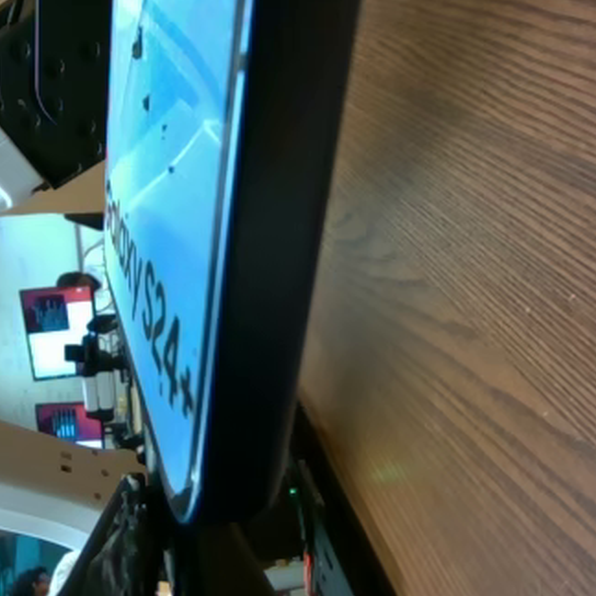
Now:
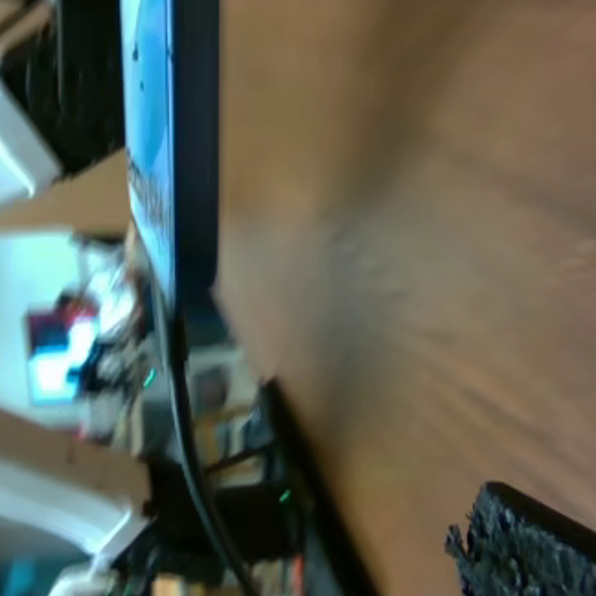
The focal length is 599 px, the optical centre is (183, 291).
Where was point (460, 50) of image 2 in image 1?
[490, 10]
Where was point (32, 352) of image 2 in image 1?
[31, 329]
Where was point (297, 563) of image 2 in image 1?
[306, 558]
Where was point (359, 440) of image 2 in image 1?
[372, 433]
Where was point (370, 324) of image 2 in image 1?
[384, 312]
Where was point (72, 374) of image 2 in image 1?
[72, 349]
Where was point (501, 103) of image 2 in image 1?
[540, 71]
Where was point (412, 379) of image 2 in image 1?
[432, 374]
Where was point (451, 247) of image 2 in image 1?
[478, 232]
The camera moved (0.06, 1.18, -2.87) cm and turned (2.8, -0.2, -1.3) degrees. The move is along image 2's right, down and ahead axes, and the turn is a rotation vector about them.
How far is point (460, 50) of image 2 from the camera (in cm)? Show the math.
Same point in image 1: (490, 10)
Lens distortion: small
Corrected for the turn = (490, 10) rotated by (-2.8, 0.2, 1.3) degrees = (492, 51)
Shift in x = 492 − 460 = 32 px
Pixels from centre = 492 − 183 = 309 px
Depth = (focal length × move right − pixels from centre × move ahead) / shift = (599 × 0.06 − 309 × (-2.87)) / 32 = (35.94 − (-886.83)) / 32 = 922.77 / 32 = 28.8 cm
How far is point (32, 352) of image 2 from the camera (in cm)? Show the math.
Same point in image 1: (31, 329)
Lens distortion: small
Corrected for the turn = (31, 329) rotated by (-2.8, 0.2, 1.3) degrees = (31, 355)
Shift in y = 355 − 352 = 3 px, too small to triangulate
Depth ≈ 390.2 cm
